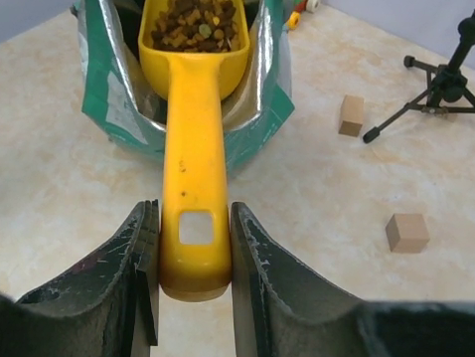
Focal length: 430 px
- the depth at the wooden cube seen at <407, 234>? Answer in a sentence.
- The camera is 428 millimeters from the wooden cube seen at <407, 234>.
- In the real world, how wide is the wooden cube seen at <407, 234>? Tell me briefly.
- 38 millimeters wide.
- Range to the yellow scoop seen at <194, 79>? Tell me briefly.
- Depth: 183 millimeters.
